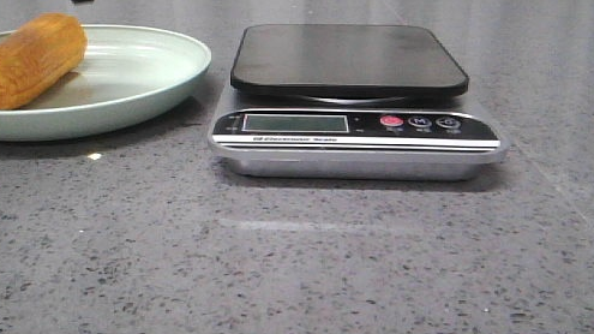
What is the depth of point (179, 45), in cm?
45.2
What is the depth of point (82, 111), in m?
0.308
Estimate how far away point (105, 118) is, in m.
0.317
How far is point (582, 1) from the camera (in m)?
0.764
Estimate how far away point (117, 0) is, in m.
0.790
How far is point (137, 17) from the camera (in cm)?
85.4
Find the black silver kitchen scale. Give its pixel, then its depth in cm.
(334, 94), 32.3 cm
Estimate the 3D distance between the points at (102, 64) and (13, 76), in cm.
12.1
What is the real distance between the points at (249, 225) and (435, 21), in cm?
64.1
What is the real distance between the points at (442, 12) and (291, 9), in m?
0.228
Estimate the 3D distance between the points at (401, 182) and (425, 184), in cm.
1.2
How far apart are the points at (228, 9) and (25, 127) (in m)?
0.574
